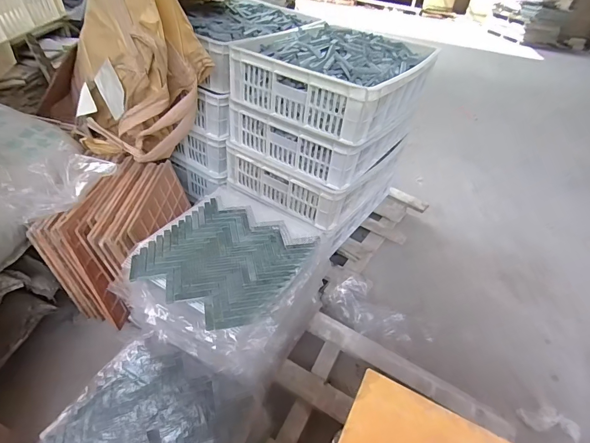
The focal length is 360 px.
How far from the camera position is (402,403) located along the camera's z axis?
606 mm

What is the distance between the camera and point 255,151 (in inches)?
41.65

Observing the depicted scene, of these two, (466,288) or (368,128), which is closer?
(368,128)

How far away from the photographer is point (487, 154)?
6.779 ft

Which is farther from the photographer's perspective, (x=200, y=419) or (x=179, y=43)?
(x=179, y=43)

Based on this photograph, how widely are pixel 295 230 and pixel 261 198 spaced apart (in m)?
0.329

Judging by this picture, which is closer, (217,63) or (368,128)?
(368,128)

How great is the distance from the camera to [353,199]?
1089mm

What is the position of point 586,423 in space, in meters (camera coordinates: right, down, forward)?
(0.796, 0.552, 0.987)

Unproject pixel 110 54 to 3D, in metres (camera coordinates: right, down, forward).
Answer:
(-0.478, -0.434, 0.936)

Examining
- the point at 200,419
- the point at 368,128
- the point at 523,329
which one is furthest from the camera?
the point at 523,329

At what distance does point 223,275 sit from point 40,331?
2.106 ft

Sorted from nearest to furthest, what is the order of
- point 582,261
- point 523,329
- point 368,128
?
point 368,128 < point 523,329 < point 582,261

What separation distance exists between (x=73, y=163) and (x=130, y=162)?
0.160m

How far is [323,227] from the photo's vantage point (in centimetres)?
105.7

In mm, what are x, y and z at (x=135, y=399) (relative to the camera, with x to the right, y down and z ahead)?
(-320, 356, 724)

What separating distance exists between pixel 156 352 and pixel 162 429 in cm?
16.5

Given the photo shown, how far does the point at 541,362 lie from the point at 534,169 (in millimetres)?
1381

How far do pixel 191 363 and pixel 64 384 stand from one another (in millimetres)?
428

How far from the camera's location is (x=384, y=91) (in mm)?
794

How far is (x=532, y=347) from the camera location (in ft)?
3.716

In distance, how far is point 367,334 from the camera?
1.045 metres

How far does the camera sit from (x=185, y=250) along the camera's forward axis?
29.13 inches
